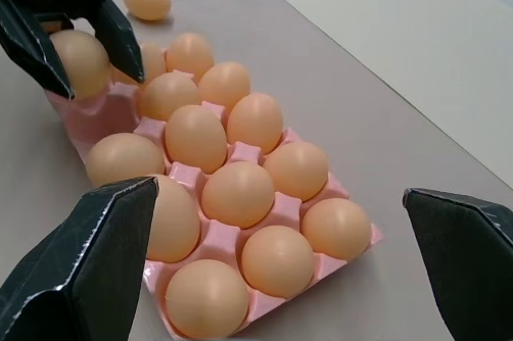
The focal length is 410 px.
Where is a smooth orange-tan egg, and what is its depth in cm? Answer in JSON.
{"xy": [205, 297], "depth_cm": 19.0}
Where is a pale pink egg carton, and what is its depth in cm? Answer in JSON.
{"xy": [108, 113], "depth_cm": 28.0}
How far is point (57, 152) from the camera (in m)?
0.287
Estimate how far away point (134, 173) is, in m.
0.229
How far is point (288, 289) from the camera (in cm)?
20.8
